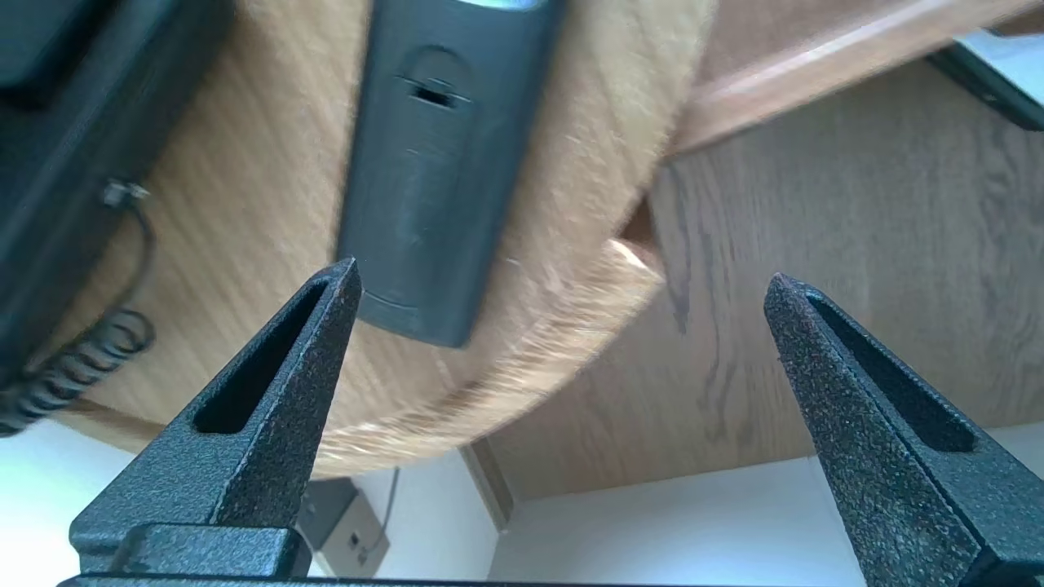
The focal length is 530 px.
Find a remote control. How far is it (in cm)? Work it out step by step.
Position in the image: (431, 162)
Edge pixels: (354, 131), (515, 177)
Span in pixels = √((515 − 354)² + (177 − 131)²) = 167 px
Real span ≈ 4.6 cm
Depth = focal length × real span ÷ span in pixels = 530 × 4.6 ÷ 167 = 14.6 cm
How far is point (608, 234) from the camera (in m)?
0.17
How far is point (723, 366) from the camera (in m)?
0.79
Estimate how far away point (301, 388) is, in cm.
9.4
